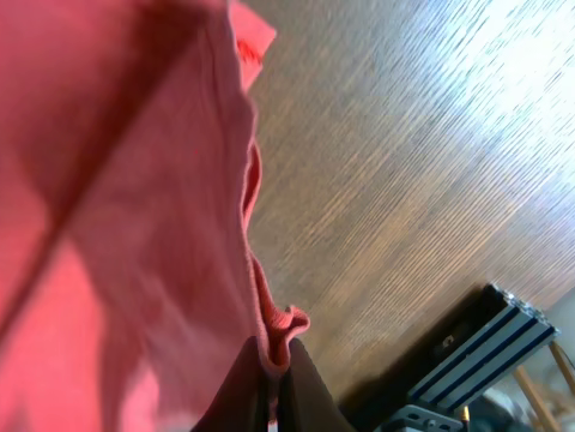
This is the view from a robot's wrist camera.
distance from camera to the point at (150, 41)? 17.0 cm
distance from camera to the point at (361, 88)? 19.2 cm
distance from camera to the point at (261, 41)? 17.4 cm
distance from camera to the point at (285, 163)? 20.6 cm
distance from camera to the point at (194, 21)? 16.6 cm
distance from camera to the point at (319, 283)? 25.2 cm
